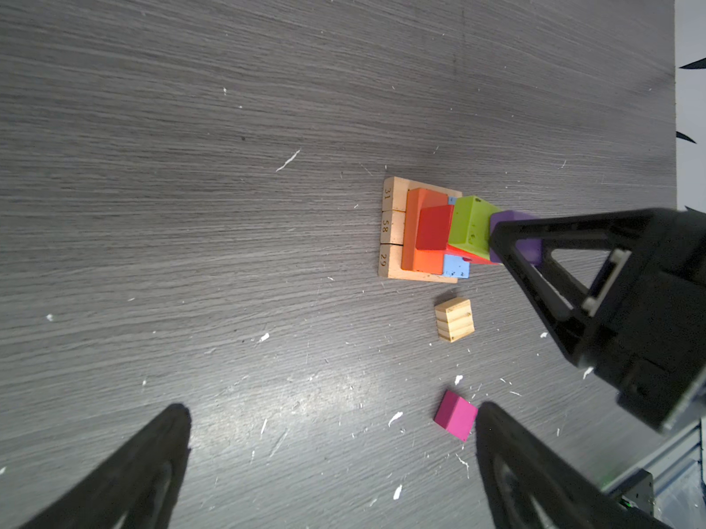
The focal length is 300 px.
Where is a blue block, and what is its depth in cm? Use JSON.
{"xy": [455, 267], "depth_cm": 23.9}
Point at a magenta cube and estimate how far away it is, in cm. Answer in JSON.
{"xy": [458, 412], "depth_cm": 26.1}
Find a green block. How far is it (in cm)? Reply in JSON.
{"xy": [473, 210], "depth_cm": 18.5}
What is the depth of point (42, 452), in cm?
15.5
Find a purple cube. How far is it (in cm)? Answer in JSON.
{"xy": [505, 215], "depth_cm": 18.5}
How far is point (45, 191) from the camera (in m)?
0.155
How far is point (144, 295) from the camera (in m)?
0.174
